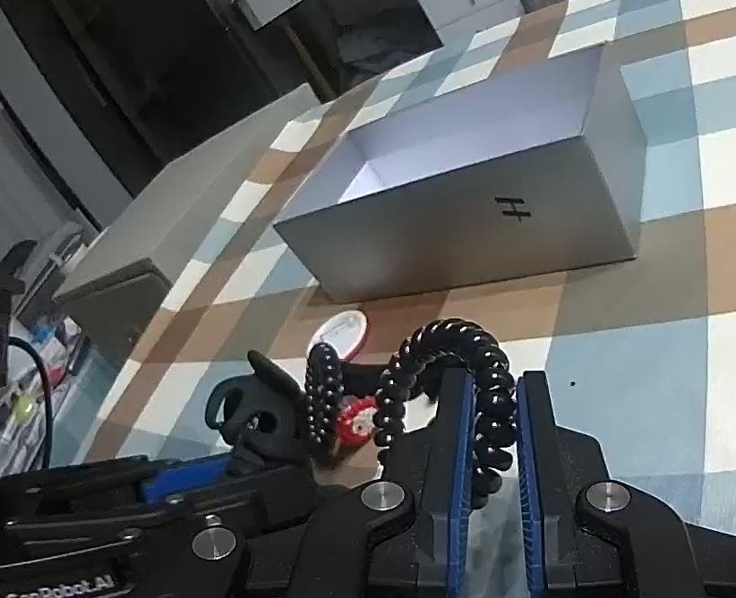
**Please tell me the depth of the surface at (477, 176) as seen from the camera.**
0.218 meters

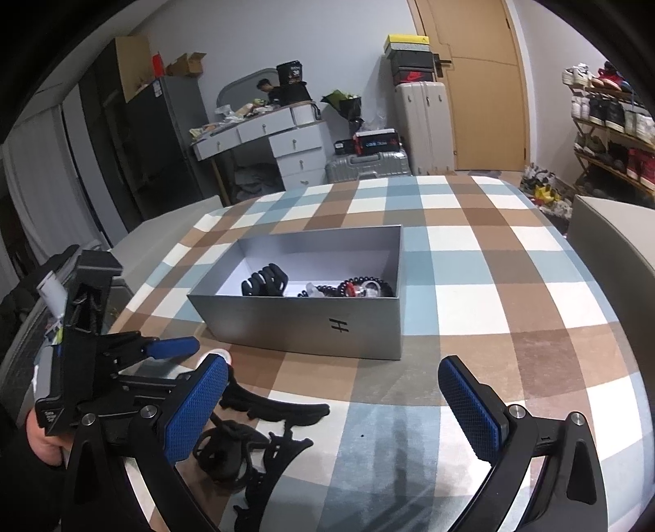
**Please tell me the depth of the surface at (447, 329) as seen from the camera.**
0.195 meters

